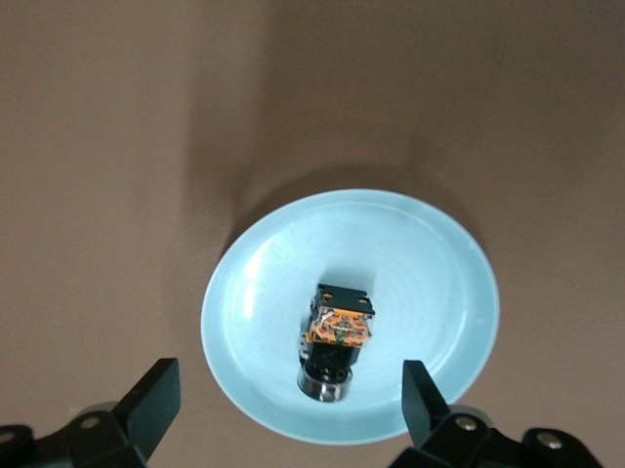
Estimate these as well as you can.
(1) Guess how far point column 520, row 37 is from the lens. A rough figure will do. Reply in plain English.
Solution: I'd say 19 cm.
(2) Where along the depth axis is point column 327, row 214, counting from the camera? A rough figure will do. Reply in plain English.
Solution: Somewhere near 22 cm.
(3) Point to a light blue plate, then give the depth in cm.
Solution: column 420, row 257, 23 cm
